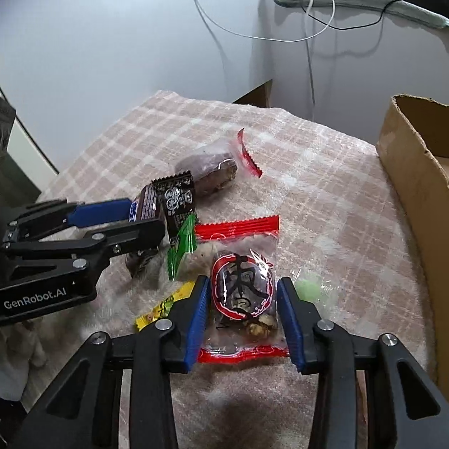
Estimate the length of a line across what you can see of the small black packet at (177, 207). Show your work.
Physical size ≈ 2.2 cm
Edges: (163, 212), (195, 203)
Size in pixels = √((195 − 163)² + (212 − 203)²) = 33 px
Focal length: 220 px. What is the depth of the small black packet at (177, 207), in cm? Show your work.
Depth = focal length × physical size ÷ size in pixels = 220 × 2.2 ÷ 33 = 14.7 cm
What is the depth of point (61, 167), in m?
0.259
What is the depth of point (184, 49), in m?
0.318
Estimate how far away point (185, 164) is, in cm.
14.9
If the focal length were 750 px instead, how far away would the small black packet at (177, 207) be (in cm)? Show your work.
Depth = focal length × physical size ÷ size in pixels = 750 × 2.2 ÷ 33 = 50.0 cm
